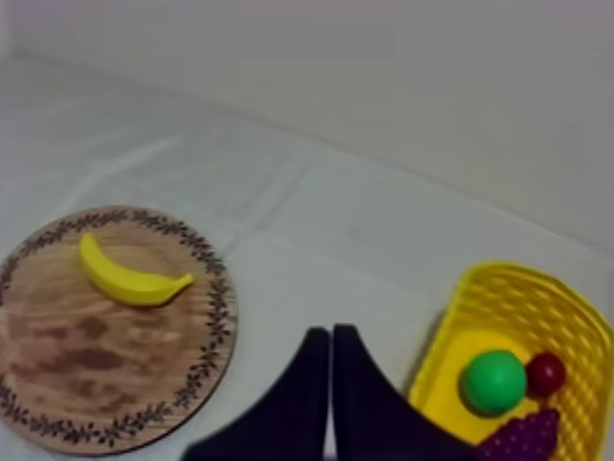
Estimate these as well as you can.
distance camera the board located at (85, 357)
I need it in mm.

Somewhere near 433 millimeters.

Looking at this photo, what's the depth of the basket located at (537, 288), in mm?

The basket located at (537, 288) sits about 431 millimeters away.

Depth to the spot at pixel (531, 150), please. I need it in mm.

Roughly 560 millimeters.

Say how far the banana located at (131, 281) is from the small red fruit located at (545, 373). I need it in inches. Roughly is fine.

Roughly 17 inches.

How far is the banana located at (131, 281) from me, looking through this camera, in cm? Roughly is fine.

The camera is 46 centimeters from the banana located at (131, 281).

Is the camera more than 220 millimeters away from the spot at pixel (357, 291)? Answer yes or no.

Yes.

